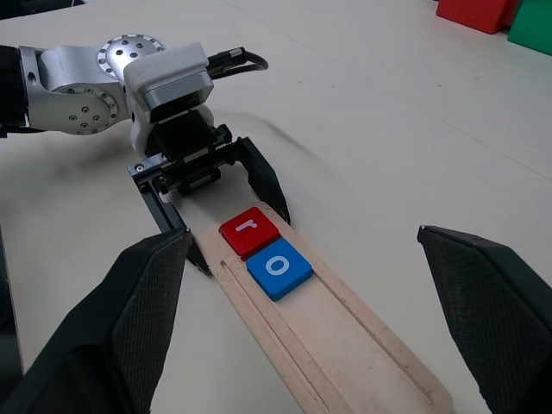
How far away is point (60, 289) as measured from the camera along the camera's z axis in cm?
23.4

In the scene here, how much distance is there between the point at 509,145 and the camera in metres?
0.320

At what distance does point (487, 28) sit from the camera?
48.4 cm

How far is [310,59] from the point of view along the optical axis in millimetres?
446

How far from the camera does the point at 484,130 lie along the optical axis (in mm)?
337

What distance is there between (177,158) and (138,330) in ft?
0.578

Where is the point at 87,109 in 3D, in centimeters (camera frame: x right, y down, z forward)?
(-14.8, -7.9, 27.3)

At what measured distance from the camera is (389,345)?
0.187 m

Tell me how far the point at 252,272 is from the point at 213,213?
0.076m

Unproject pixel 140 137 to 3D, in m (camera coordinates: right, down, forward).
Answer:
(-0.093, -0.049, 0.240)

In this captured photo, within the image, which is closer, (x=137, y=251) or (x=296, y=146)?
(x=137, y=251)

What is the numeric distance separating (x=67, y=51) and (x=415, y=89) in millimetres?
349

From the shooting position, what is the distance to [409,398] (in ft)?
0.558

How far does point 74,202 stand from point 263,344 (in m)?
0.209

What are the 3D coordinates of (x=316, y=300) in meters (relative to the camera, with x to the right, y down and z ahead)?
(0.027, 0.058, 0.209)

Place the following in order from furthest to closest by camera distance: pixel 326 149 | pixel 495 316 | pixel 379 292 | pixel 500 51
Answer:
pixel 500 51 → pixel 326 149 → pixel 379 292 → pixel 495 316

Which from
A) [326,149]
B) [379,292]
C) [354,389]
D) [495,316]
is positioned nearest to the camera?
[495,316]

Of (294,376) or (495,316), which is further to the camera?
(294,376)

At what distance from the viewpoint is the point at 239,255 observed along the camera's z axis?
228 mm

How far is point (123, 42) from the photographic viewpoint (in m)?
0.263

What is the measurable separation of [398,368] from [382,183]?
15.3 centimetres

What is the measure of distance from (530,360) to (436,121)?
33.4cm

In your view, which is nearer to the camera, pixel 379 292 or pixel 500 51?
pixel 379 292
